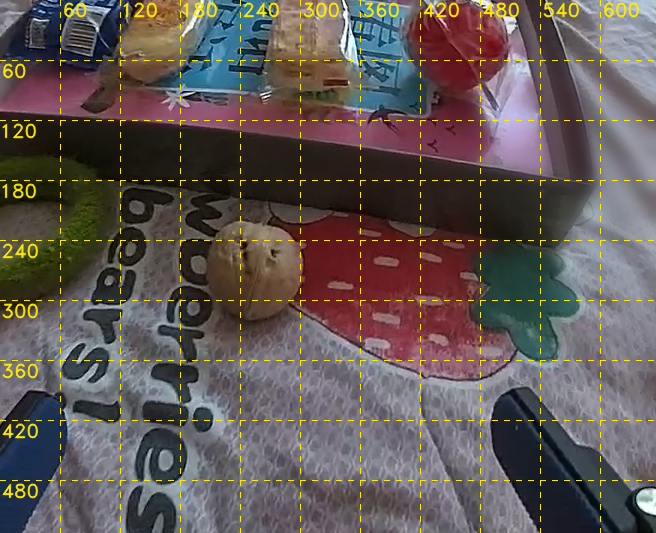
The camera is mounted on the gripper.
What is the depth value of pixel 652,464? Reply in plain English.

The z-distance from the camera to pixel 652,464 is 13.8 centimeters.

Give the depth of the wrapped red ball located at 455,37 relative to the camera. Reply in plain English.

Measured from the camera, the wrapped red ball located at 455,37 is 19.9 centimeters away.

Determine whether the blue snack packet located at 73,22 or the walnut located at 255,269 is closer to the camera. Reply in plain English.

Checking the blue snack packet located at 73,22 against the walnut located at 255,269, the one with less depth is the walnut.

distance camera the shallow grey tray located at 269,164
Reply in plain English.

The distance from the camera to the shallow grey tray located at 269,164 is 19.3 centimeters.

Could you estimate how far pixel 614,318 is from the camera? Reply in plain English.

The range from the camera to pixel 614,318 is 17.4 centimeters.

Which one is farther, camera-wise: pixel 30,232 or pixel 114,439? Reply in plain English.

Between pixel 114,439 and pixel 30,232, the one that lies farther from the camera is pixel 30,232.

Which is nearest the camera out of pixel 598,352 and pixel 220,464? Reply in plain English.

Pixel 598,352 and pixel 220,464 differ in depth, and the closer of them is pixel 220,464.

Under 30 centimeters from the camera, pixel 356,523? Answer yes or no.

yes

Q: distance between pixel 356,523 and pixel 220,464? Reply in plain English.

Pixel 220,464 lies at a distance from pixel 356,523 of about 4.3 centimeters.

